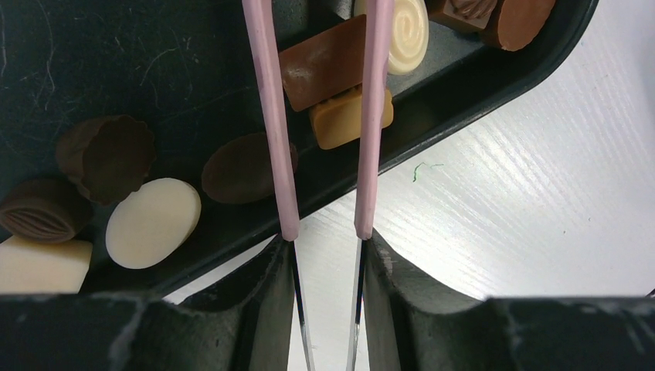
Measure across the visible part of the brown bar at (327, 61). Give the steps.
Physical size ≈ 2.1 cm
Edge pixels: (316, 36), (342, 91)
Apparent size = √((342 - 316)² + (91 - 36)²) = 61 px
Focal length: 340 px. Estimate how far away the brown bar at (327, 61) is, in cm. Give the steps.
Distance = focal length × physical size / apparent size = 340 × 2.1 / 61 = 11.7 cm
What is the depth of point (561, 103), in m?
0.18
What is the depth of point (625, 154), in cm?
21.0
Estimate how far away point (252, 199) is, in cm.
12.7
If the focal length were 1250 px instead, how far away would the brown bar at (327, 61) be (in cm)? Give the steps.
Distance = focal length × physical size / apparent size = 1250 × 2.1 / 61 = 43.0 cm
